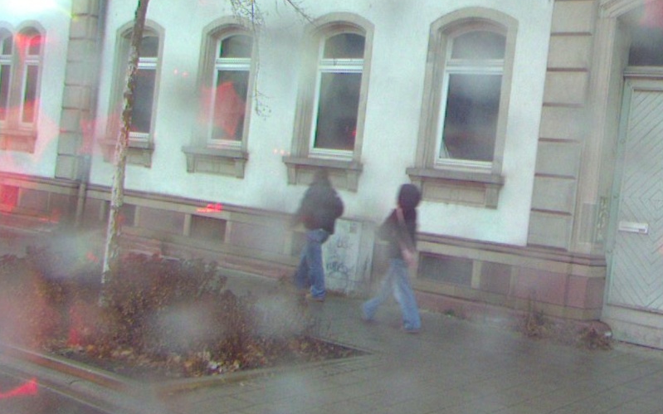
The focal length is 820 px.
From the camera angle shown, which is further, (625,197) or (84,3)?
(84,3)

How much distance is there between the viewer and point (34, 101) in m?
17.6

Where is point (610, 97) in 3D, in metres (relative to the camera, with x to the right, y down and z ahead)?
(3.34, -1.28, 9.46)

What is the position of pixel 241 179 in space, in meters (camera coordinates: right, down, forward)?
(-1.38, -0.42, 13.72)

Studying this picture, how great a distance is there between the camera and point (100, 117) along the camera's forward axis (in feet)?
53.7

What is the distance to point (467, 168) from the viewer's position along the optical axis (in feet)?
35.8

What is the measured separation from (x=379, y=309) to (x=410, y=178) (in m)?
2.44

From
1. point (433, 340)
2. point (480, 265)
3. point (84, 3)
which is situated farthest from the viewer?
point (84, 3)

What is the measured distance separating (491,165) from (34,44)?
1119 centimetres

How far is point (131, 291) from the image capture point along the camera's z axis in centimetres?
774

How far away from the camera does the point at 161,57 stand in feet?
50.1

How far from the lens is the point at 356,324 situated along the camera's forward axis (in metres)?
9.42

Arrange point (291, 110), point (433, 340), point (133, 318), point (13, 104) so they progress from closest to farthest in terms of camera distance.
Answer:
point (133, 318) < point (433, 340) < point (291, 110) < point (13, 104)

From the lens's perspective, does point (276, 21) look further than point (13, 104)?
No

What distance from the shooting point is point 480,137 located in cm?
1060

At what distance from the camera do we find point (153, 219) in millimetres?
15023

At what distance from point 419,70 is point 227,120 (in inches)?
173

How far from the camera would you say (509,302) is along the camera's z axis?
32.8ft

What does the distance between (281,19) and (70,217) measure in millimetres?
5855

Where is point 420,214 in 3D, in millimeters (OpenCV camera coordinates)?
(1000, 81, 9137)

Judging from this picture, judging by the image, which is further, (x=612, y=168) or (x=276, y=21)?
(x=276, y=21)

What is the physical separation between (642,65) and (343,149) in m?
4.58

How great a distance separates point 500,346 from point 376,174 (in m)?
3.60
